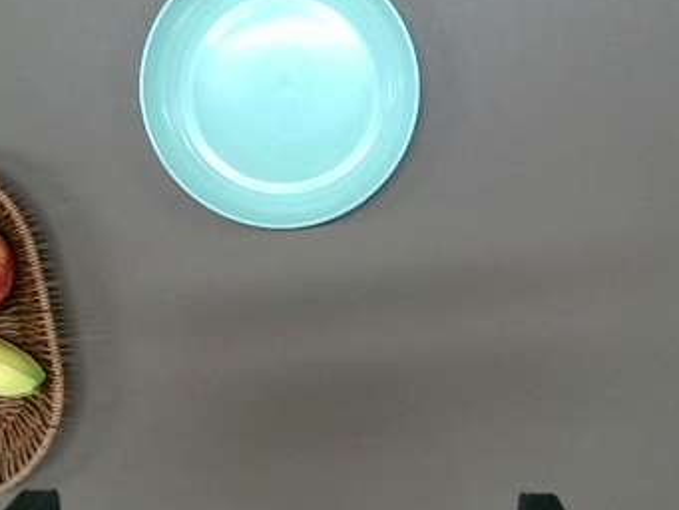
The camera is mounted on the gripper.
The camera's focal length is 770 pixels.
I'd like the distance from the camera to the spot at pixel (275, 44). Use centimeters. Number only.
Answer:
55.2
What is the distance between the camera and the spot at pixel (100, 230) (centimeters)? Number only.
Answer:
59.0
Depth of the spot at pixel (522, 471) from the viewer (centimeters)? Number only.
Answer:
61.3
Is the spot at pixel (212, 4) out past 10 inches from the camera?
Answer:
yes
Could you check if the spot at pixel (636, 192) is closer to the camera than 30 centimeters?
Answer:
no
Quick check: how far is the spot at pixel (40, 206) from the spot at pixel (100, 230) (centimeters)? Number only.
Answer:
4.9
